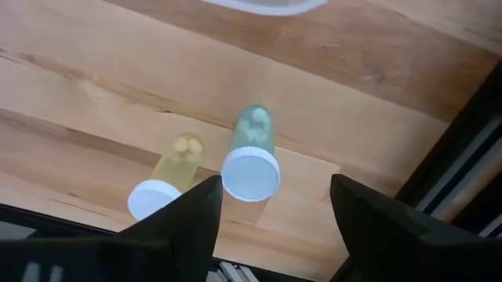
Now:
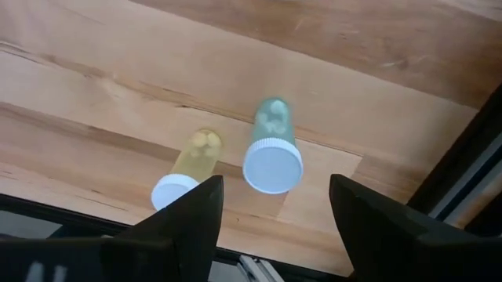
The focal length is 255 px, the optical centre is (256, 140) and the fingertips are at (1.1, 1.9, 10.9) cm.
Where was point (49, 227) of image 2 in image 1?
[23, 231]
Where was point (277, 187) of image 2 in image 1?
[254, 195]
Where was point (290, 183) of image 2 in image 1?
[268, 191]
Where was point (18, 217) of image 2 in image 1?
out of view
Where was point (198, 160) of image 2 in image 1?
[178, 165]
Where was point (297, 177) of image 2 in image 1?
[274, 186]
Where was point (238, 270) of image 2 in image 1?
[218, 277]
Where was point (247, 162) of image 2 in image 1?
[225, 169]
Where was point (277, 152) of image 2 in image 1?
[255, 161]
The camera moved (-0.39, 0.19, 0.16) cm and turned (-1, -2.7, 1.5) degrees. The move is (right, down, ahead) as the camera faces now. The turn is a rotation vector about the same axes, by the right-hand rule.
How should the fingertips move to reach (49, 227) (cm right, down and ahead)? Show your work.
Same point in image 1: (23, 231)
Lens distortion: small
Corrected for the turn = (23, 231) rotated by (1, 2.7, -1.5) degrees = (48, 228)
Disparity in x = 48 - 49 = -1 px, too small to triangulate
Depth by eye: about 22.8 cm
Right of the camera: about -18.8 cm
Down from the camera: about 7.9 cm
Offset = (right, down, depth) - fingertips = (-18.8, 7.9, 22.8) - (1.1, 1.9, 10.9) = (-19.9, 6.0, 11.9) cm
Would closing now pinch that exact spot? no
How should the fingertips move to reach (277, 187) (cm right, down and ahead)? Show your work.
Same point in image 1: (254, 195)
Lens distortion: small, but the parallax is too slight for a reliable depth
Depth by eye: about 11.4 cm
Right of the camera = (x - centre x) * depth / focal length = (277 - 256) * 11.4 / 255 = 0.9 cm
Down from the camera = (y - centre y) * depth / focal length = (187 - 140) * 11.4 / 255 = 2.1 cm
Offset = (right, down, depth) - fingertips = (0.9, 2.1, 11.4) - (1.1, 1.9, 10.9) = (-0.2, 0.2, 0.5) cm
Would closing now pinch that exact spot? yes
